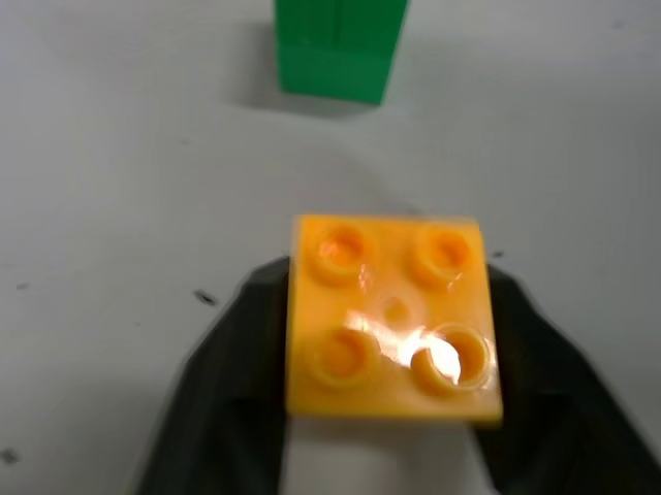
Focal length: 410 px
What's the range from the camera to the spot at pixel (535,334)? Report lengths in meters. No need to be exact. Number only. 0.07
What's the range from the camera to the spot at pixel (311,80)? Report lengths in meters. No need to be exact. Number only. 0.12
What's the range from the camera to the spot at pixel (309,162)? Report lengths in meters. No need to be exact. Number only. 0.11
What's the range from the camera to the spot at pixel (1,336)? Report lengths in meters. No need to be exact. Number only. 0.09
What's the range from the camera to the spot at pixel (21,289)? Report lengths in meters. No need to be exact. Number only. 0.10
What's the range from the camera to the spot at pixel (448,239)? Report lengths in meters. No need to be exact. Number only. 0.08
